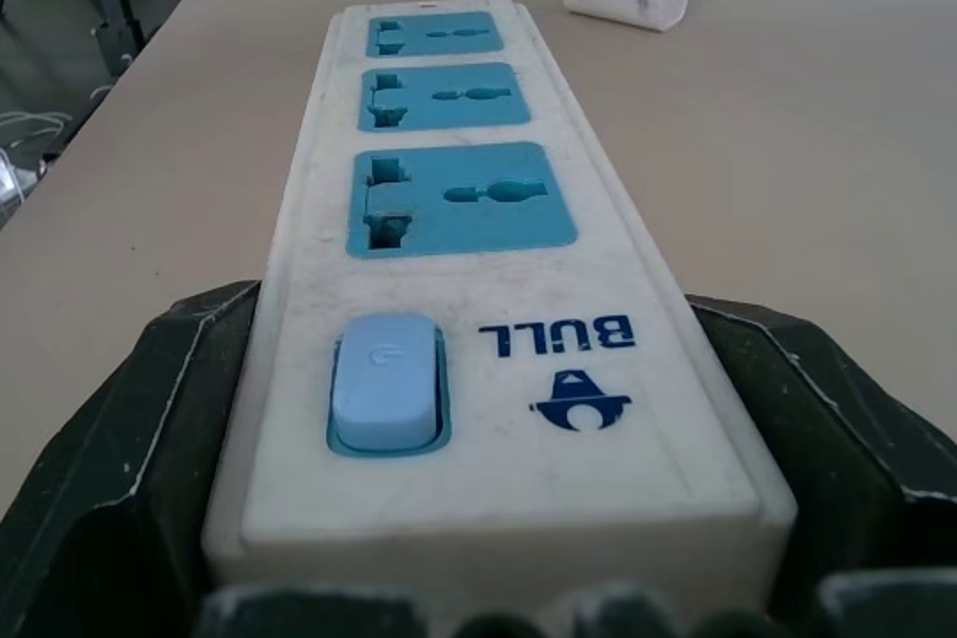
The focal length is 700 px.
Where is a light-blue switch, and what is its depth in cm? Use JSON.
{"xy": [385, 390], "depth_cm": 7.1}
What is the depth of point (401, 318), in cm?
7.8
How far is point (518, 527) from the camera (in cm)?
6.4
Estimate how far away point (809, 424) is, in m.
0.064
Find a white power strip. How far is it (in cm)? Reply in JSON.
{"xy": [589, 456], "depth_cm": 6.8}
